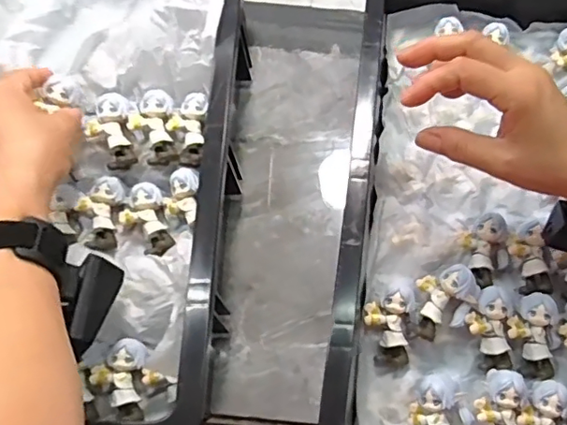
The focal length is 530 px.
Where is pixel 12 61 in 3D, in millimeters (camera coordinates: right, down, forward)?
(-214, -120, 498)

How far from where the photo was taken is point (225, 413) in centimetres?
41.0

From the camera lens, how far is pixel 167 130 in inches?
18.36

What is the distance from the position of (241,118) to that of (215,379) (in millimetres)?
238

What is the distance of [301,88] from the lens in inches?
20.78

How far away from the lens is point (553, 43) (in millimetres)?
468

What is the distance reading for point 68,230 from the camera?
0.47m

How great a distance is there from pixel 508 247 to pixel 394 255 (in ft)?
0.29

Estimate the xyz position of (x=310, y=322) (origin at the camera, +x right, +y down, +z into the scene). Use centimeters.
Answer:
(2.3, 8.9, 42.7)

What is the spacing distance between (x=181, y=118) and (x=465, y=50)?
248 mm

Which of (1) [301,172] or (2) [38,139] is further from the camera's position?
(1) [301,172]

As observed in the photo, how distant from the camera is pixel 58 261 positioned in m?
0.36

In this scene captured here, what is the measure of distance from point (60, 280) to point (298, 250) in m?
0.18

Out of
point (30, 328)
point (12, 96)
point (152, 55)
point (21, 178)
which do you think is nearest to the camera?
point (30, 328)

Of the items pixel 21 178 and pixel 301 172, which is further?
pixel 301 172

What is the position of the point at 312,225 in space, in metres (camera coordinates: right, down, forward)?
(0.027, 0.012, 0.471)

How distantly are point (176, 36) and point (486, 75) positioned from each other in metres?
0.26

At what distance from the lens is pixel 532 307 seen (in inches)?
14.20

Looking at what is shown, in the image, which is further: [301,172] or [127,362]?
[301,172]

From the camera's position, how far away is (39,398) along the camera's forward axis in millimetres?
279

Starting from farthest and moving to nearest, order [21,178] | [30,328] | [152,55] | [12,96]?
[152,55]
[12,96]
[21,178]
[30,328]

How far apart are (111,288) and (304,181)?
186 mm

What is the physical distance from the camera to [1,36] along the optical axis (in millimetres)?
503
